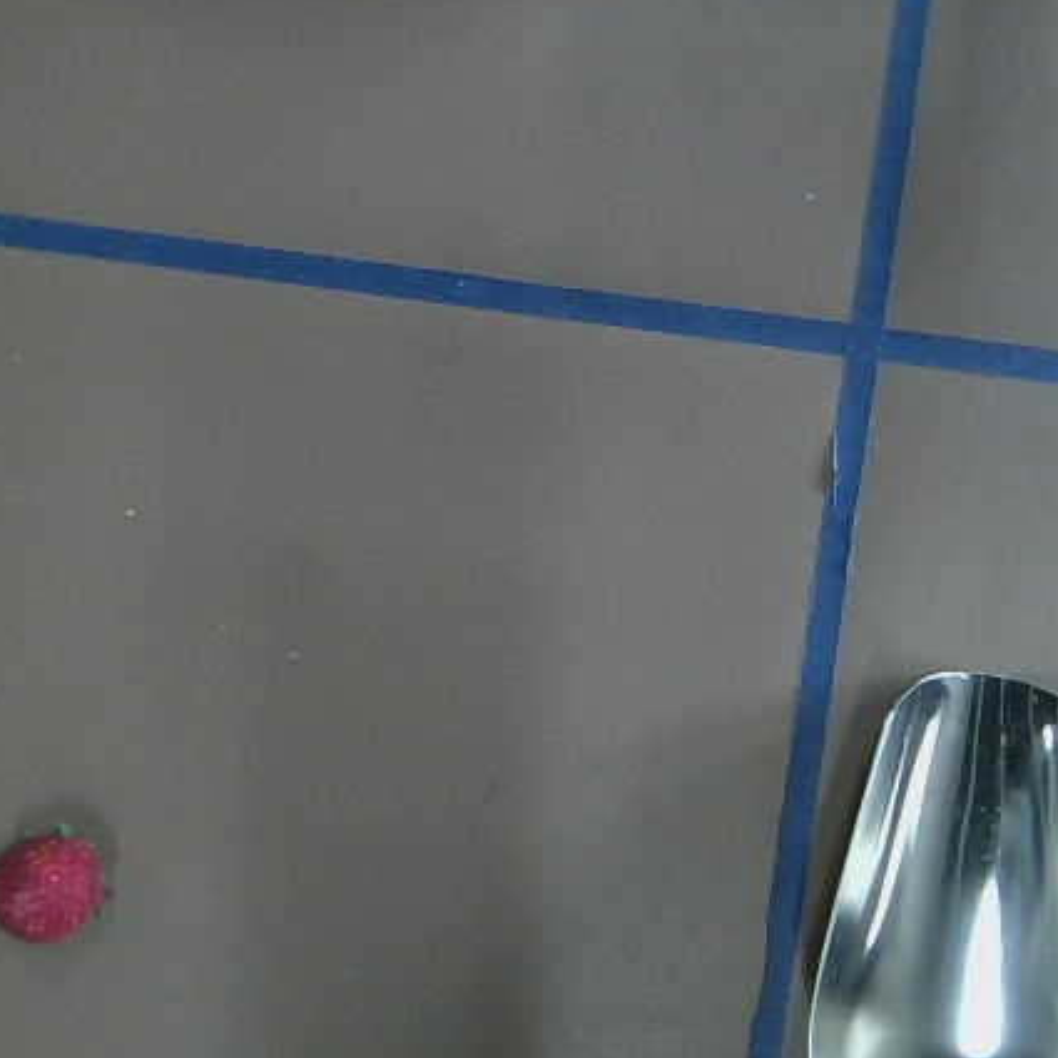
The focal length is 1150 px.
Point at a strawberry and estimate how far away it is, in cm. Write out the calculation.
Location: (43, 884)
Edges: (21, 839), (69, 935)
Span in pixels = √((69 − 21)² + (935 − 839)²) = 107 px
Physical span ≈ 3.1 cm
Distance = focal length × physical span / span in pixels = 1150 × 3.1 / 107 = 33.3 cm
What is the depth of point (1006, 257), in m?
0.345
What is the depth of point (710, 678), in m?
0.347
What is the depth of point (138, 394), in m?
0.352
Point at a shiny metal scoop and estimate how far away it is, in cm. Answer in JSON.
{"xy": [994, 974], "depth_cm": 32.6}
